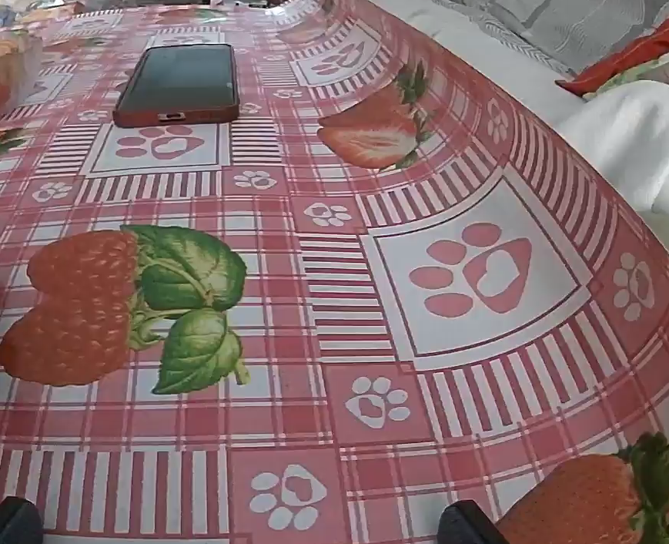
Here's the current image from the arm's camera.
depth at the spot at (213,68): 32 centimetres.
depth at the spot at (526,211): 17 centimetres.
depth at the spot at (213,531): 10 centimetres.
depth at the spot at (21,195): 19 centimetres.
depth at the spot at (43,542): 9 centimetres.
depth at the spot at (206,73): 31 centimetres.
